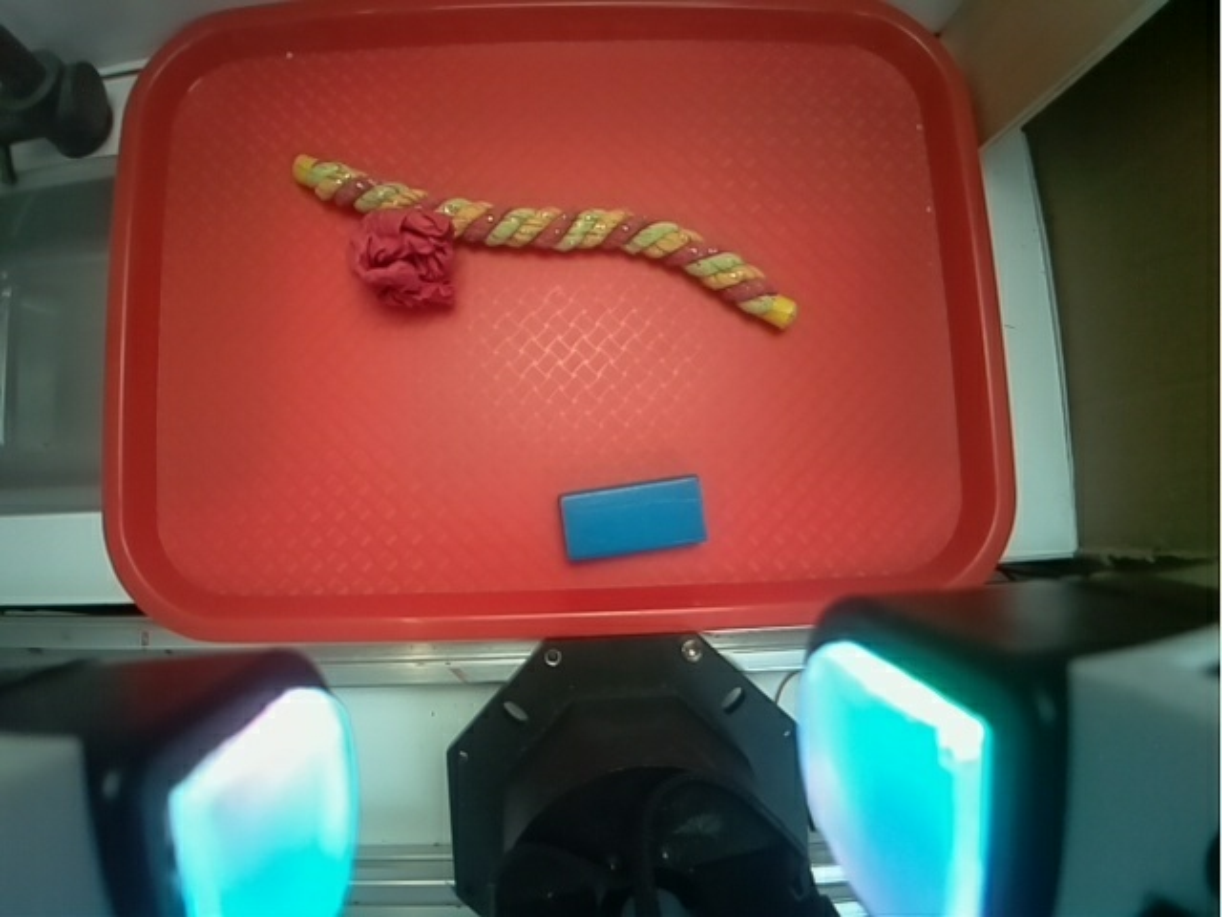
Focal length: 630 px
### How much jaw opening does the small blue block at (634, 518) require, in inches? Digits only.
1.1

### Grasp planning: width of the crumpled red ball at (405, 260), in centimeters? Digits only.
4.1

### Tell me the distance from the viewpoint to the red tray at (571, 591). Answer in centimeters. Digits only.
28.4

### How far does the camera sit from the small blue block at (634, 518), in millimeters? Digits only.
276

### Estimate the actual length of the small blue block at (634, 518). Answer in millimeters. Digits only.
62

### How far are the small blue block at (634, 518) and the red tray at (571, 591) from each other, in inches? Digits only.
1.7

